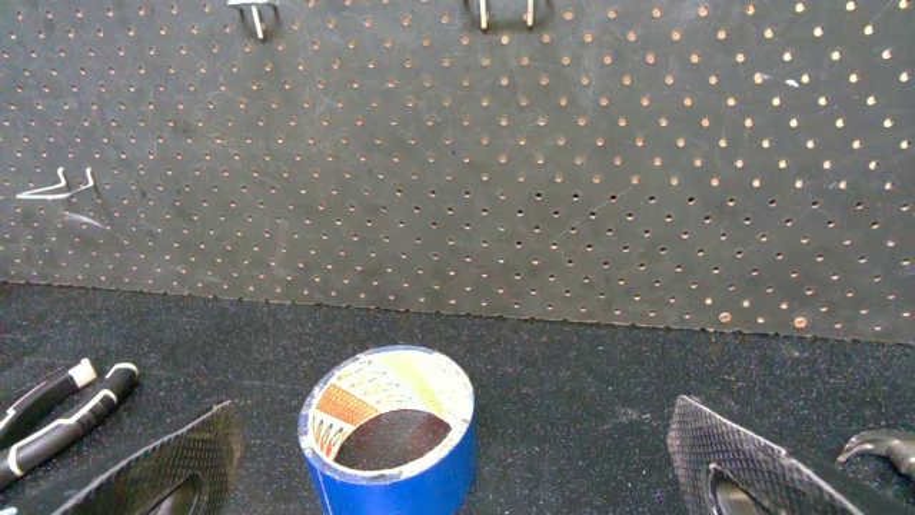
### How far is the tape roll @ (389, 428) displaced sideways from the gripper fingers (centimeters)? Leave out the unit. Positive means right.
-4

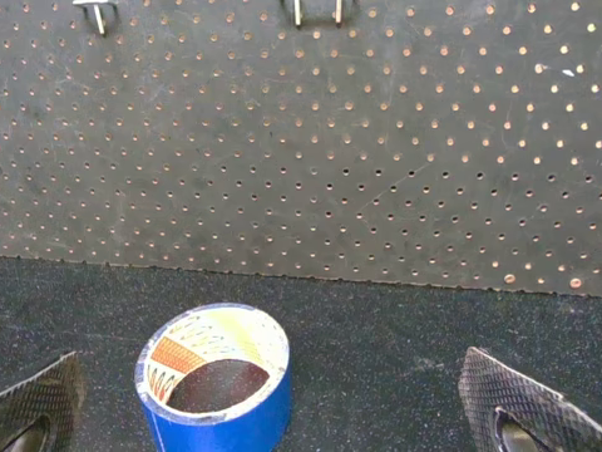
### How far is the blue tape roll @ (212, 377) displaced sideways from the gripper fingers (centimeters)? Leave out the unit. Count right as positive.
-5

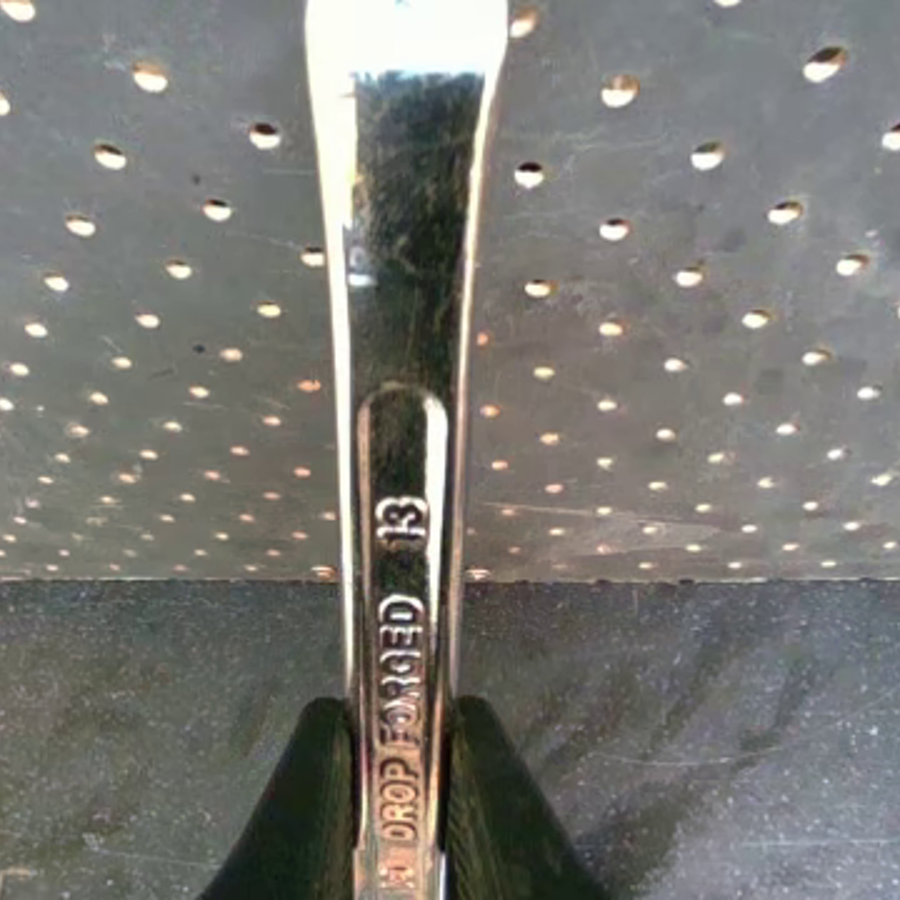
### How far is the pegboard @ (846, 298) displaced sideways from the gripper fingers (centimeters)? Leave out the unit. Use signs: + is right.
8

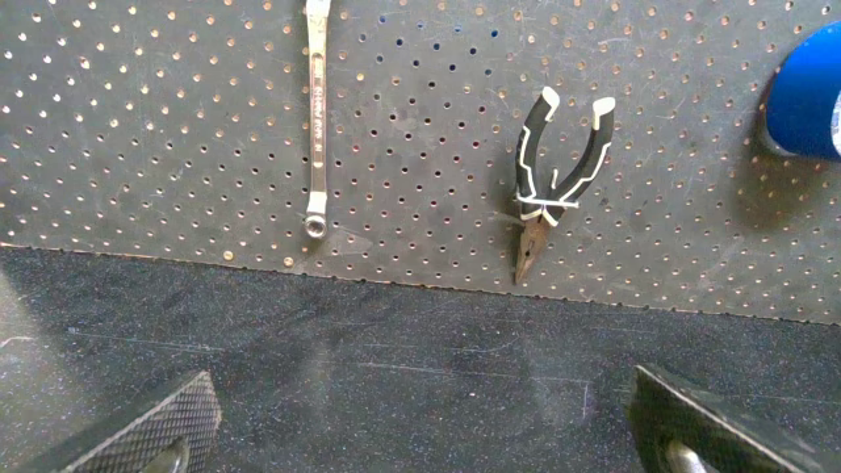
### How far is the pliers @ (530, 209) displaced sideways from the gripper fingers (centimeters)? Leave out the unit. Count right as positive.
7

